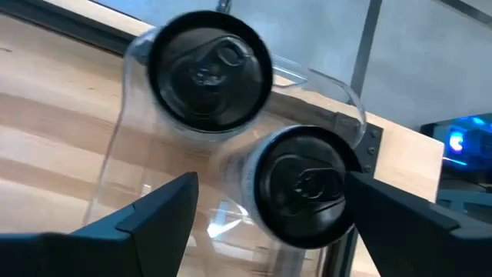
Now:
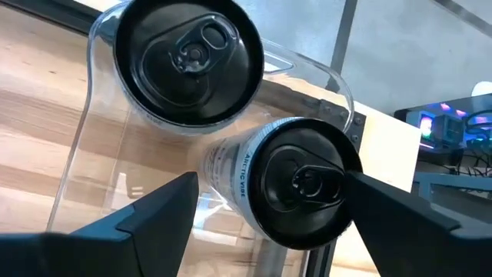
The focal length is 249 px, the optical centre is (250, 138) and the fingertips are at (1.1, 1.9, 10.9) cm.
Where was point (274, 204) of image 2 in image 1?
[281, 209]
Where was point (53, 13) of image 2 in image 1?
[94, 38]
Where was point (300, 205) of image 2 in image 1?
[305, 207]
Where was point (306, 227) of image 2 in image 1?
[313, 228]
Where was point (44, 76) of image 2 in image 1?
[85, 93]
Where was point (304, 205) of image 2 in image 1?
[308, 206]
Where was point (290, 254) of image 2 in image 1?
[307, 266]
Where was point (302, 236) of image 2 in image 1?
[309, 236]
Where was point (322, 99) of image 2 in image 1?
[337, 112]
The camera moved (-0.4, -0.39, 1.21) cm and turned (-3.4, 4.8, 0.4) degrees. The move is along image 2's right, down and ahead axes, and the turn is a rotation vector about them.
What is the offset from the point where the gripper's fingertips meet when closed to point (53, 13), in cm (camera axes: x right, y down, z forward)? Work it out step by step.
In image 1: (94, 38)
Lens distortion: small
Without the rotation = (94, 38) rotated by (3.4, -4.8, -0.4) degrees = (58, 15)
Disparity in x = 58 - 53 = 5 px, too small to triangulate
Estimated depth ≈ 20.8 cm
Right of the camera ≈ -16.7 cm
Down from the camera ≈ -10.6 cm
Offset = (right, down, depth) - fingertips = (-16.7, -10.6, 20.8) - (1.1, 1.9, 10.9) = (-17.8, -12.5, 9.9) cm
Would closing now pinch that exact spot? no
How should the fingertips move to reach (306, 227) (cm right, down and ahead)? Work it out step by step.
In image 1: (313, 228)
Lens distortion: small
Without the rotation = (313, 228) rotated by (3.4, -4.8, -0.4) degrees = (291, 210)
Disparity in y = 210 - 227 = -17 px
Pixels from centre = 210 - 138 = 72 px
Depth = (focal length · move down - pixels from centre · move ahead) / disparity = (249 · (-0.39) - 72 · 1.21) / (-17) = (-97.11 - 87.12) / (-17) = -184.23 / (-17) = 10.8 cm
Right of the camera = (x - centre x) · depth / focal length = (306 - 250) · 10.8 / 249 = 2.4 cm
Down from the camera = (y - centre y) · depth / focal length = (227 - 138) · 10.8 / 249 = 3.9 cm
Offset = (right, down, depth) - fingertips = (2.4, 3.9, 10.8) - (1.1, 1.9, 10.9) = (1.3, 2.0, -0.1) cm
Would closing now pinch that exact spot? no
